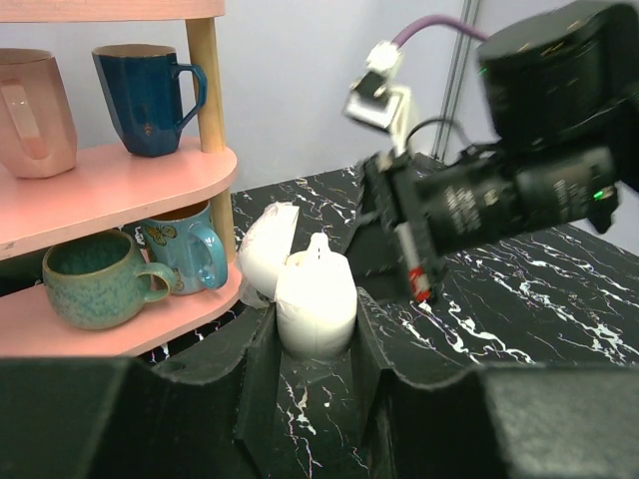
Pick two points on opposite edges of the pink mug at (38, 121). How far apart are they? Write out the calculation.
Actual span ≈ 11.9 cm
Edge pixels: (38, 50), (38, 177)
Span in the image = 177 − 50 = 127 px
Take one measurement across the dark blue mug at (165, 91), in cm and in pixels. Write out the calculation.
Actual span ≈ 11.0 cm
Edge pixels: (108, 108), (206, 79)
Span in the image = √((206 − 108)² + (108 − 79)²) = 102 px
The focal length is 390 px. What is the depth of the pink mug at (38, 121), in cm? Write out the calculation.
Distance from the camera = focal length × actual span / span in the image = 390 × 11.9 / 127 = 36.5 cm
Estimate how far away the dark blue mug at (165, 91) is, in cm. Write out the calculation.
Distance from the camera = focal length × actual span / span in the image = 390 × 11.0 / 102 = 42.1 cm
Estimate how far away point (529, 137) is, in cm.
21.1
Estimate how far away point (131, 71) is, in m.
0.387
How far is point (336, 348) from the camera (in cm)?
11.2
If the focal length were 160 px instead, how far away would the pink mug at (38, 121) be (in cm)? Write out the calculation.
Distance from the camera = focal length × actual span / span in the image = 160 × 11.9 / 127 = 15.0 cm
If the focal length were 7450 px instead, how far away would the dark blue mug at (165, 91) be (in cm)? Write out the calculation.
Distance from the camera = focal length × actual span / span in the image = 7450 × 11.0 / 102 = 803.4 cm
